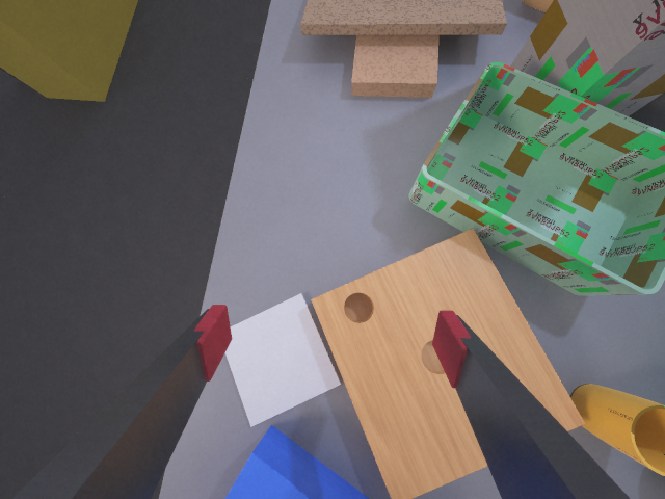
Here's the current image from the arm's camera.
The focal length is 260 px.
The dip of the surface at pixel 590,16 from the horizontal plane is 90 deg.
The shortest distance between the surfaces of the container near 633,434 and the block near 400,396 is 0.5 centimetres.
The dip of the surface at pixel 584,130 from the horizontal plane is 90 deg.
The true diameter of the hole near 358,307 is 2.2 centimetres.
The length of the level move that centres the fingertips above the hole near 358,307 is 1.4 centimetres.
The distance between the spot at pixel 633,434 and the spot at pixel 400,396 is 12.7 centimetres.
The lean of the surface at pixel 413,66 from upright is 90 deg.
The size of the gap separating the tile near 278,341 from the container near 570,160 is 12.5 centimetres.
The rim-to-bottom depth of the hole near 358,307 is 1.8 centimetres.
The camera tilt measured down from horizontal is 78 deg.
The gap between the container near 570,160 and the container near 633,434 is 6.2 centimetres.
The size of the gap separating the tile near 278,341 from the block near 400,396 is 0.6 centimetres.
